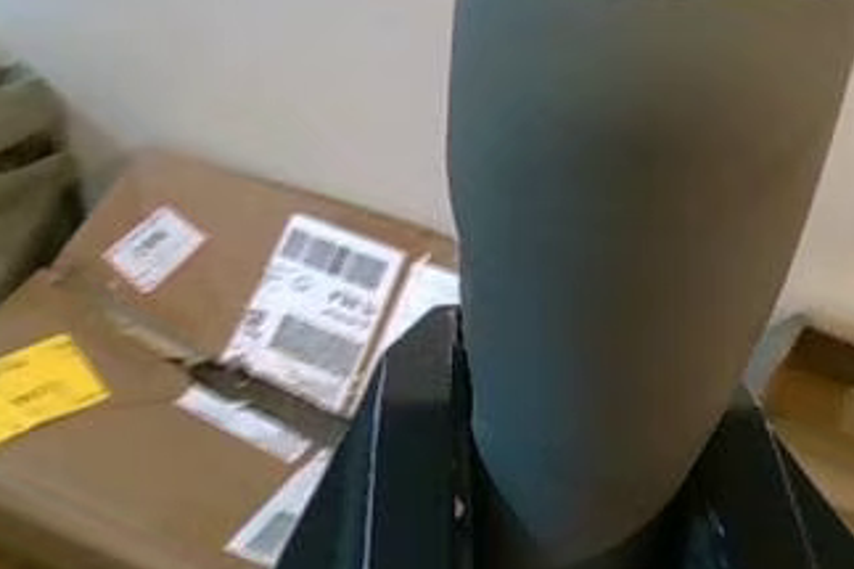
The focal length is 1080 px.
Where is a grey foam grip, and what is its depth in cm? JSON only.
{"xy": [643, 101], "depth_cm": 5.6}
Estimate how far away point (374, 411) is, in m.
0.08
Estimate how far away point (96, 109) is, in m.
0.88
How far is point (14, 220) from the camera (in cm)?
82.8
